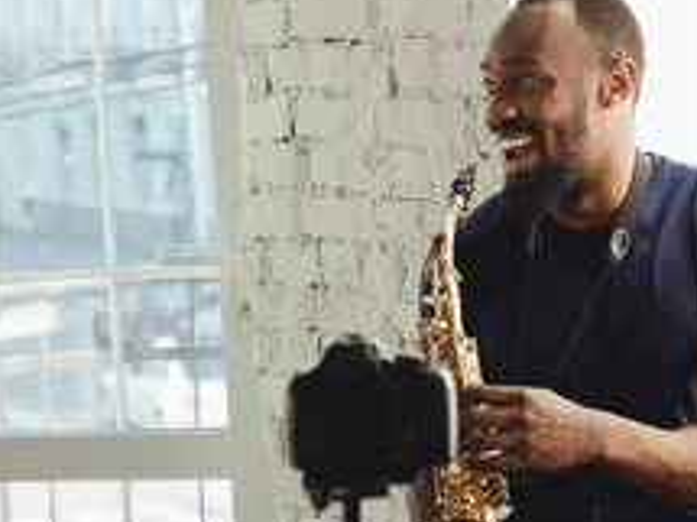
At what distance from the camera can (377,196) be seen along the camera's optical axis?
353cm

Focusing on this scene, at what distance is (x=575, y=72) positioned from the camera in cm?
290

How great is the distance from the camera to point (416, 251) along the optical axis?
3.44 metres

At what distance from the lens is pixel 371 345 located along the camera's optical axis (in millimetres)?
1419

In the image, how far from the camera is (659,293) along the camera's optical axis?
286 cm

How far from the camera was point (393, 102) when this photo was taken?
137 inches

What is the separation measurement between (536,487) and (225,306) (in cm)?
130

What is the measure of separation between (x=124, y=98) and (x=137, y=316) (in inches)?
16.6

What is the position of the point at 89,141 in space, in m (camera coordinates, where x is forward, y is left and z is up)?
(4.18, 0.50, 0.23)

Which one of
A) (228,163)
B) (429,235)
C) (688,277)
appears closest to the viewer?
(688,277)

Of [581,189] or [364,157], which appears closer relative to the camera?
[581,189]

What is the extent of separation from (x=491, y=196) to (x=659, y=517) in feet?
2.01

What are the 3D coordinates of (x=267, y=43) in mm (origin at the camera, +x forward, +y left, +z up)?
(3748, 140, 381)

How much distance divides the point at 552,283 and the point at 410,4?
68 cm

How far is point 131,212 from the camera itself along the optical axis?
416cm

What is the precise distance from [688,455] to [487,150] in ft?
2.48

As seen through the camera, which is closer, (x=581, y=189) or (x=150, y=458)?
(x=581, y=189)

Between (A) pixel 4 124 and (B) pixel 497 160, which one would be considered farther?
(A) pixel 4 124

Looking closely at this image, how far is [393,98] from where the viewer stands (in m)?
3.47

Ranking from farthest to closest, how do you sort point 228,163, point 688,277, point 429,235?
point 228,163, point 429,235, point 688,277

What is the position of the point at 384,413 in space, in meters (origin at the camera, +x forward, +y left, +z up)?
(1.40, -0.02, -0.10)

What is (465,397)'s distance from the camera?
8.74ft

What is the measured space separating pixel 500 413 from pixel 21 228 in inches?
71.7
